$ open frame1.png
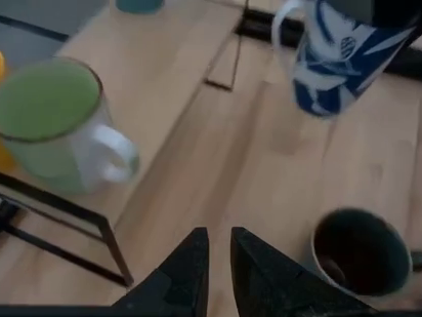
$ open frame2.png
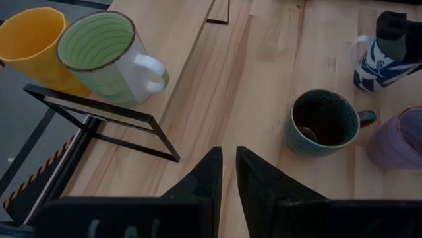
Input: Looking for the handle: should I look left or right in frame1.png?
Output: left
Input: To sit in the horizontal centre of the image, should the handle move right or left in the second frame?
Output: right
